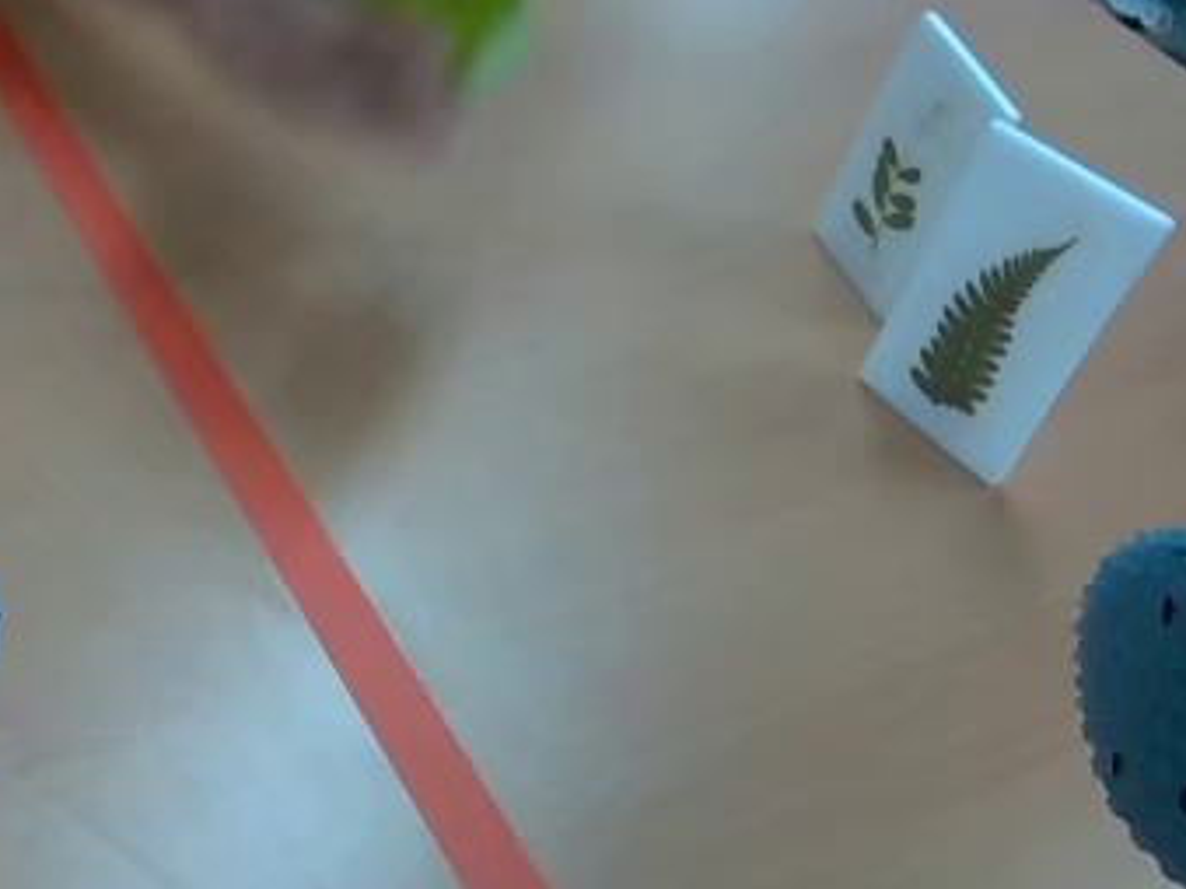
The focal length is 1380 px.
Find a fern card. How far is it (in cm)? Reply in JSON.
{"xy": [1033, 253], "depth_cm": 43.6}
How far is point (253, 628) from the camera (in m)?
0.379
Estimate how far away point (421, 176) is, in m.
0.527
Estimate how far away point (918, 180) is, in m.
0.499
